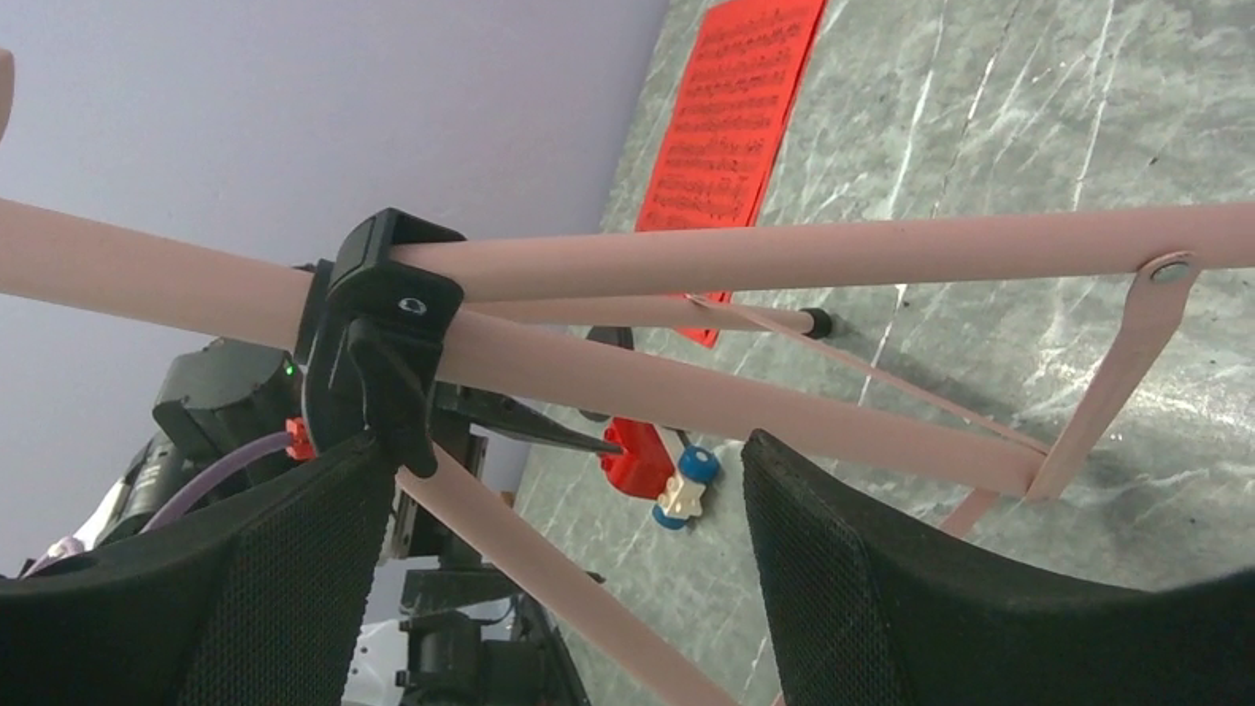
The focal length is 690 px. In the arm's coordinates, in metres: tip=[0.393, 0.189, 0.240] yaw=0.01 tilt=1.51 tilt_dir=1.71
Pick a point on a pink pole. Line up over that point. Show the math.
Pink pole: at (1028, 246)
Spot straight below the gripper: (1192, 560)
Gap right in the image: about 0.067 m, after correcting for the viewing angle (in raw pixels, the point is left of the landing spot)
Gap up in the image: about 0.028 m
Image right, in the arm's axes = (cos(yaw), sin(yaw)) = (cos(0.01), sin(0.01)) = (1.000, 0.010)
Image up, in the arm's axes = (-sin(yaw), cos(yaw)) = (-0.010, 1.000)
Move = gap right * image right + gap up * image up = 0.067 * (1.000, 0.010) + 0.028 * (-0.010, 1.000) = (0.067, 0.029) m
New position = tip + move = (0.393, 0.189) + (0.067, 0.029) = (0.460, 0.218) m
Distance to move = sqrt(0.067^2 + 0.029^2) = 0.073 m
Lined up already (within 0.02 m)? 0.073 >= 0.02, so no
